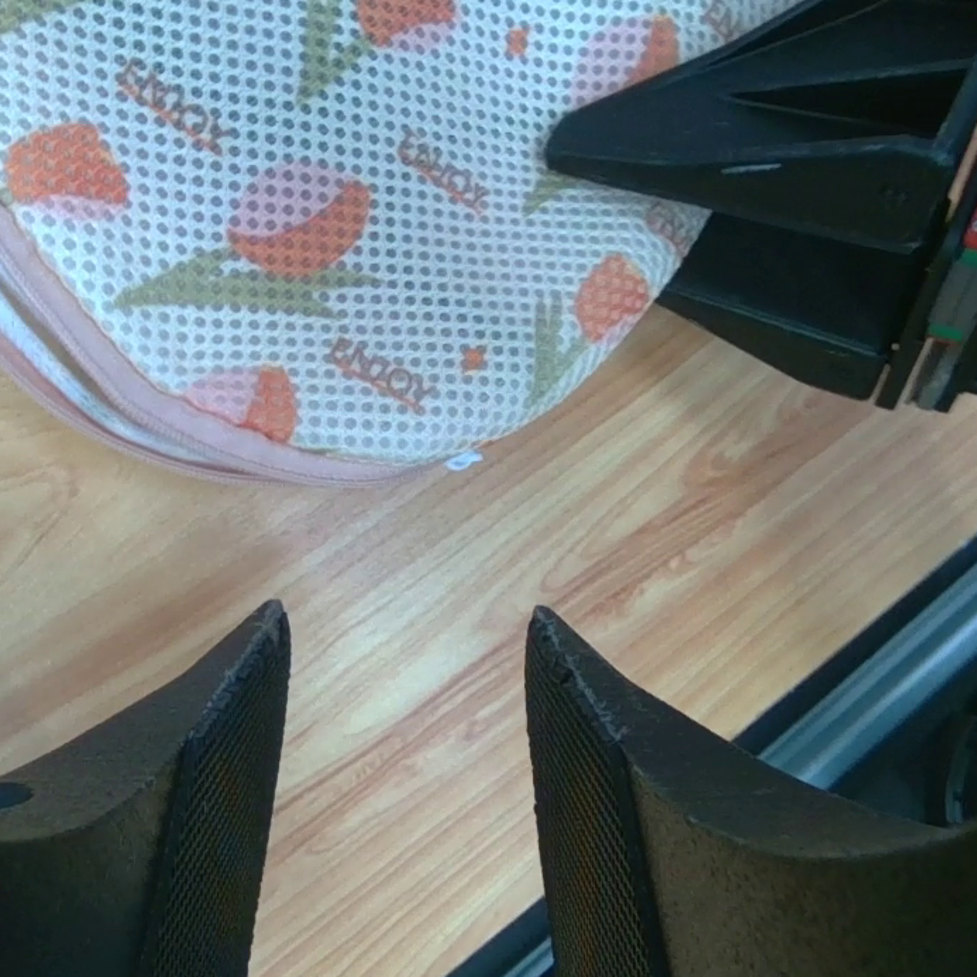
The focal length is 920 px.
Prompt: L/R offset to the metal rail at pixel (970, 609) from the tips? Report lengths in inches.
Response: 7 in to the right

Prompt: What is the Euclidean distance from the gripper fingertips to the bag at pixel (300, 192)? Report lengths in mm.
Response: 93 mm

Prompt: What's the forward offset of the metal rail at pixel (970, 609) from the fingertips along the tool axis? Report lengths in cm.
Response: 9 cm

